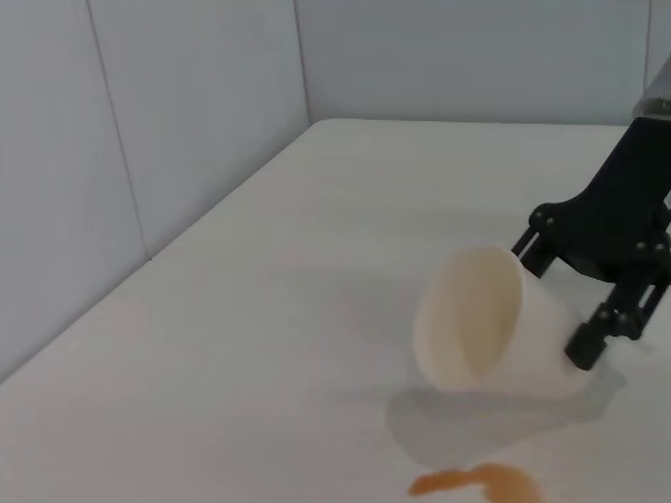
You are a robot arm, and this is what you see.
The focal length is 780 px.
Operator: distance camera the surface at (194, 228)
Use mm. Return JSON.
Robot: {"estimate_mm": 713}
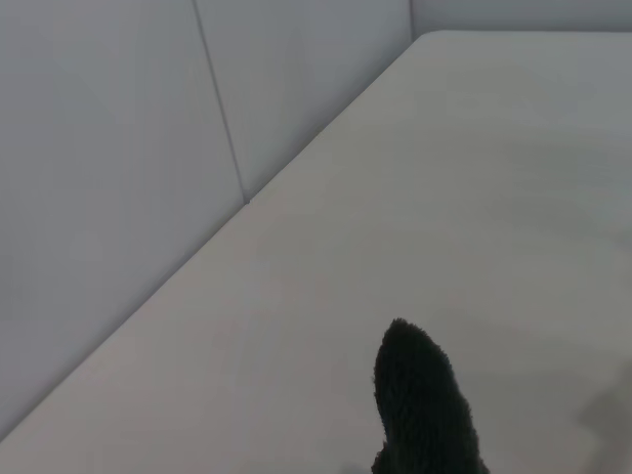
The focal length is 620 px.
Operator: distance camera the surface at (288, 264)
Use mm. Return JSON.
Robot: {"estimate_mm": 409}
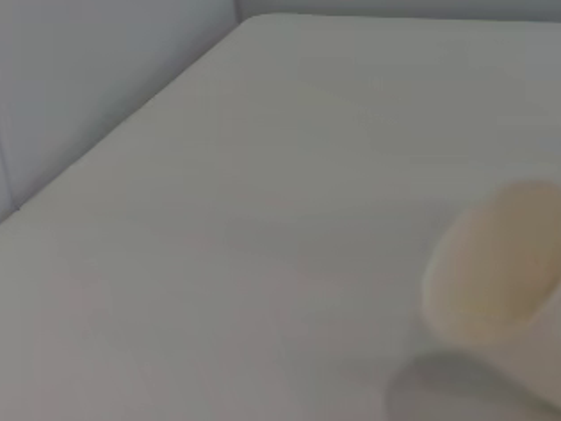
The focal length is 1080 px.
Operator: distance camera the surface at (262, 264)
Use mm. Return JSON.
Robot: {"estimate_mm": 583}
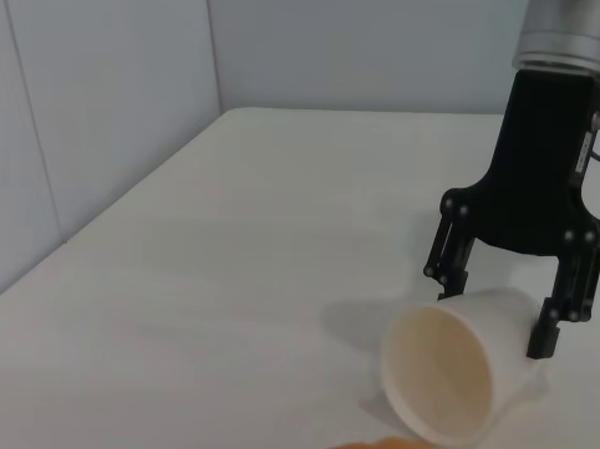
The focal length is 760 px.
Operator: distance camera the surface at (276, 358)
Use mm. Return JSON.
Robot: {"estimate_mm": 484}
